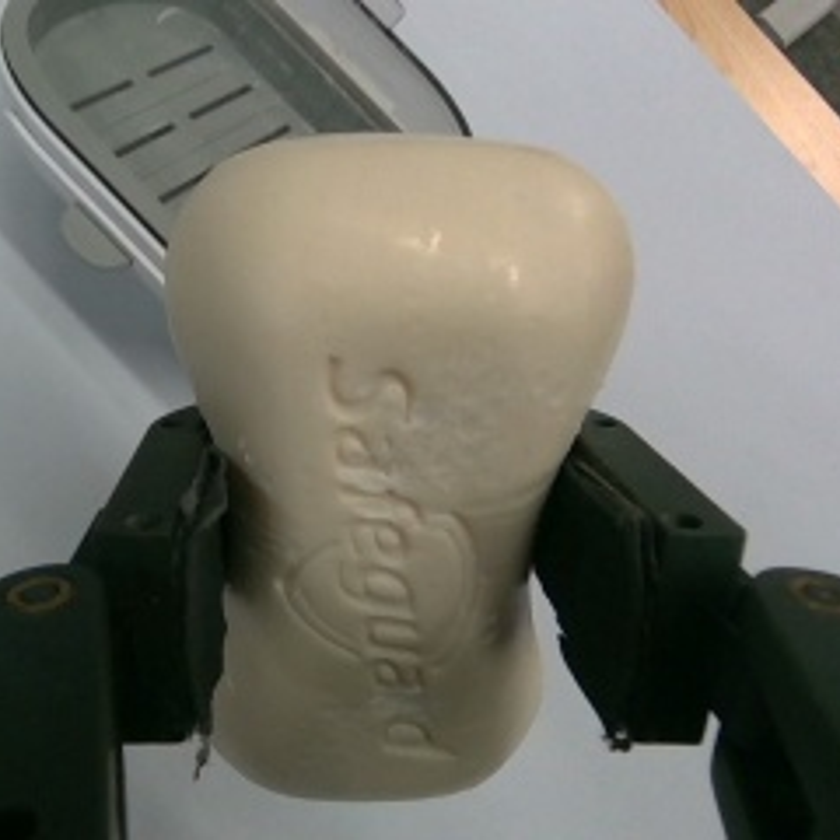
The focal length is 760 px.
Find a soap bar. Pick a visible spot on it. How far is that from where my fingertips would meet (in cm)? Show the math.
Where the fingertips would meet: pixel (377, 463), depth ≈ 11.2 cm
Soap bar: pixel (397, 278), depth ≈ 7.2 cm
Ahead = object depth - fingertip depth = 7.2 - 11.2 = -4.0 cm
Right of the fingertips ≈ -0.1 cm
Down from the fingertips ≈ -2.0 cm
Straight-line distance = sqrt(ahead^2 + right^2 + down^2) = sqrt((-4.0)^2 + (-0.1)^2 + (-2.0)^2) = 4.5 cm
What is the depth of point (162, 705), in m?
0.073
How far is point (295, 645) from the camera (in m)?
0.089
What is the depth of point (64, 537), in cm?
20.8
